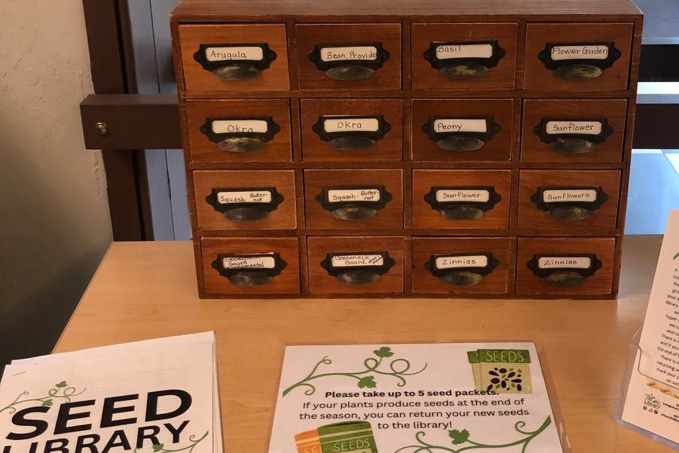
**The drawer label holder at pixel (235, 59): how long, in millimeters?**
76 mm

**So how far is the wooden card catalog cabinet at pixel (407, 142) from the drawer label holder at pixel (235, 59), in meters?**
0.184 m

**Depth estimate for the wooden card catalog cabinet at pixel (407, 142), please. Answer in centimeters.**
119.5 cm

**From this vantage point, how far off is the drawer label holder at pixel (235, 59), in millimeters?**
1164 mm

